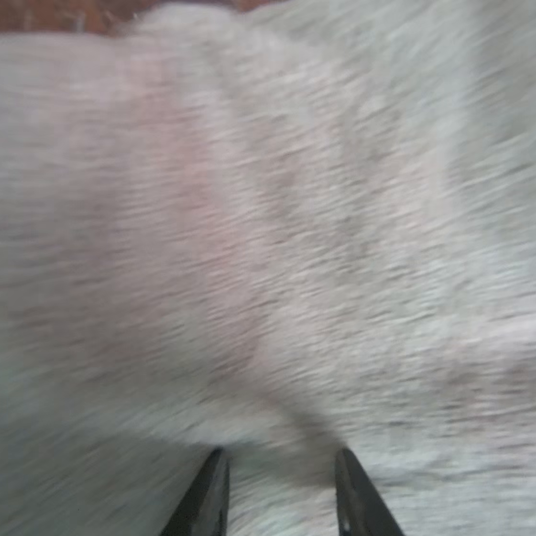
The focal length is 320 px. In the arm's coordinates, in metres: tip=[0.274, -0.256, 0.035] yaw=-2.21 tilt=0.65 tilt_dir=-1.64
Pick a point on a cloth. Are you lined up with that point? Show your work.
Cloth: at (240, 232)
Going straight down, the gripper lands at: (276, 469)
Gap right in the image ≈ -0.005 m
Gap up in the image ≈ 0.065 m
Image right, in the arm's axes = (cos(yaw), sin(yaw)) = (cos(-2.21), sin(-2.21)) = (-0.597, -0.803)
Image up, in the arm's axes = (-sin(yaw), cos(yaw)) = (0.803, -0.597)
Move = gap right × image right + gap up × image up = -0.005 × (-0.597, -0.803) + 0.065 × (0.803, -0.597) = (0.055, -0.035) m
New position = tip + move = (0.274, -0.256) + (0.055, -0.035) = (0.329, -0.291) m
Distance to move = √(0.055² + (-0.035)²) = 0.065 m
Lined up (within 0.02 m)? 0.065 ≥ 0.02, so no
